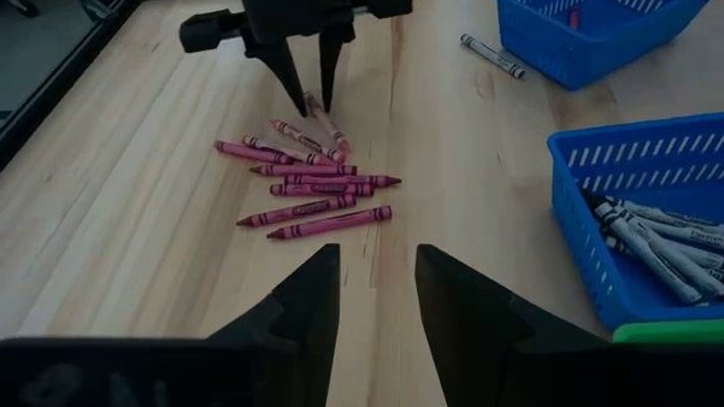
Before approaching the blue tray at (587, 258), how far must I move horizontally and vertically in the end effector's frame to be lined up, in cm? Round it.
12 cm to the right; 5 cm down
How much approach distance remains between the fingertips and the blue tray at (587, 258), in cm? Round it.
9 cm
